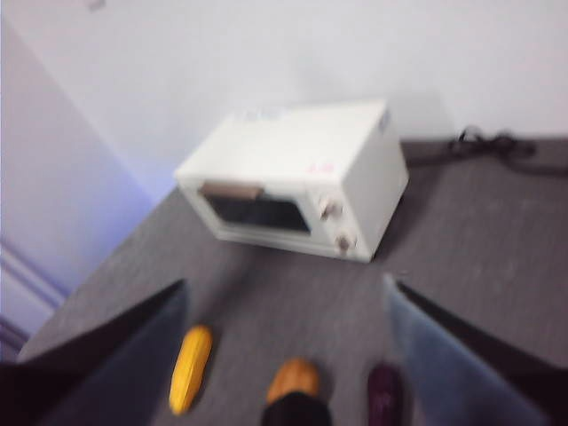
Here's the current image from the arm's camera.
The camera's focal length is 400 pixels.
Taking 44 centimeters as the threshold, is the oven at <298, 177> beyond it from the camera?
Yep.
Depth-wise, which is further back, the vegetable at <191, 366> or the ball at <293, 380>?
The vegetable.
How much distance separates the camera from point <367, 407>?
Approximately 51.5 centimeters.
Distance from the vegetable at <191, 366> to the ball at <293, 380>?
Approximately 18.7 centimeters.
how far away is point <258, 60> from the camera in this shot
Approximately 90.8 centimeters.
